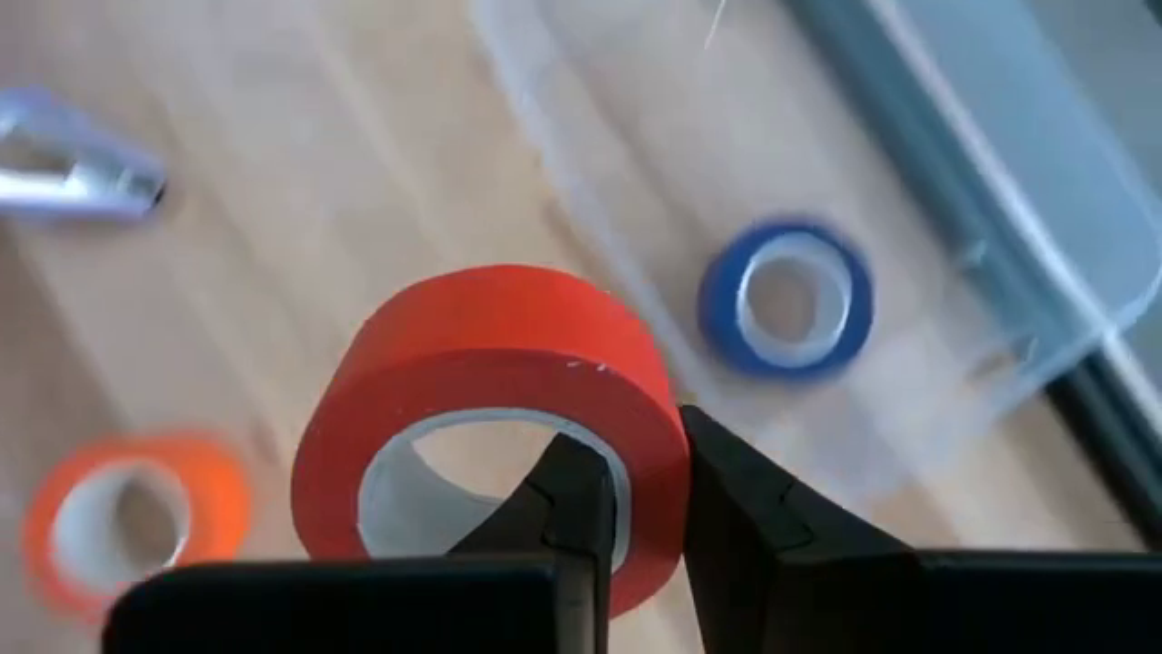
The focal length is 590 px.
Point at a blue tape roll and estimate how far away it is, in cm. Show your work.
Position in the image: (776, 242)
Edges: (785, 222), (785, 378)
Apparent size = 378 - 222 = 156 px
Physical size ≈ 5.8 cm
Depth = focal length × physical size / apparent size = 590 × 5.8 / 156 = 21.9 cm
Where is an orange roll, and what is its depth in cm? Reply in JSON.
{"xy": [178, 462], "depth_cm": 20.3}
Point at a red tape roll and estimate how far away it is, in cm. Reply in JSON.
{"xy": [498, 342], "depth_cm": 8.1}
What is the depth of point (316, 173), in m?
0.24
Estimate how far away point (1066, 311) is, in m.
0.23
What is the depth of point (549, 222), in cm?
24.2
